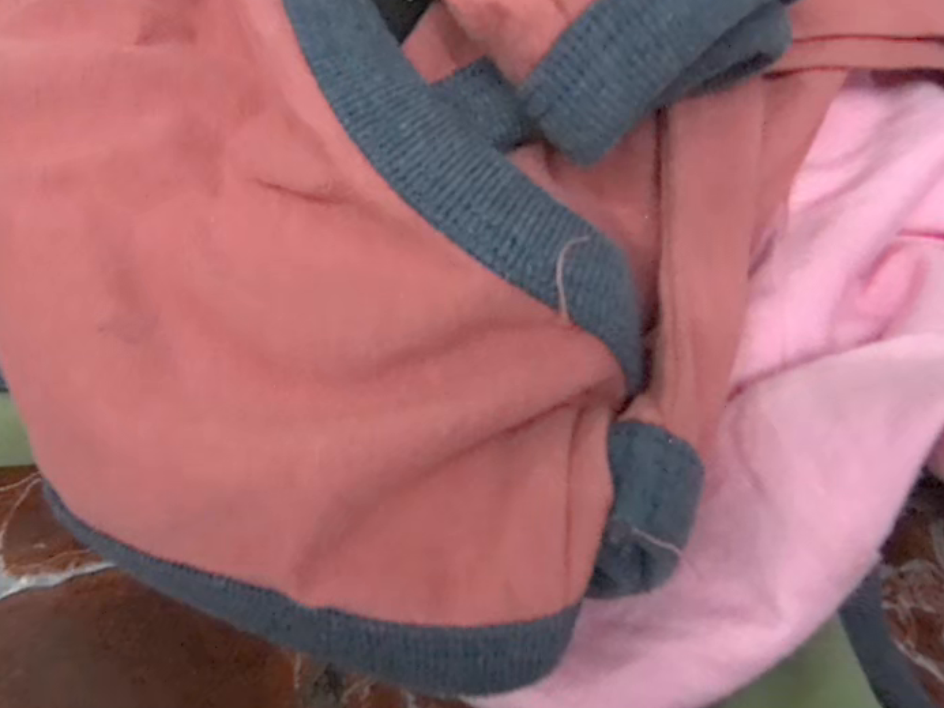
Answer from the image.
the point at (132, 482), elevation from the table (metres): 0.046
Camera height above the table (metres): 0.173
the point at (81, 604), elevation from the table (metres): 0.000
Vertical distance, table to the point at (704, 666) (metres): 0.035
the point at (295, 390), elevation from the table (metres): 0.063
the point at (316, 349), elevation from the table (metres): 0.068
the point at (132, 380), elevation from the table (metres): 0.054
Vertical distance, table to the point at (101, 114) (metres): 0.064
